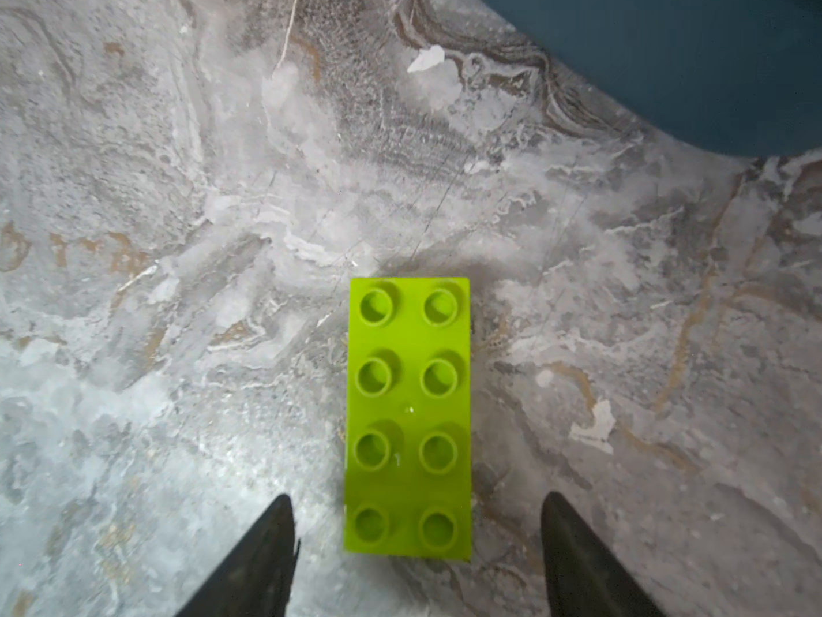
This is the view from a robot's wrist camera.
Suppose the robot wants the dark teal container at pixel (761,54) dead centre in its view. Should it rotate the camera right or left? Right
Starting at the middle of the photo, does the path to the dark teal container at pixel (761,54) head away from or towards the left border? Away from
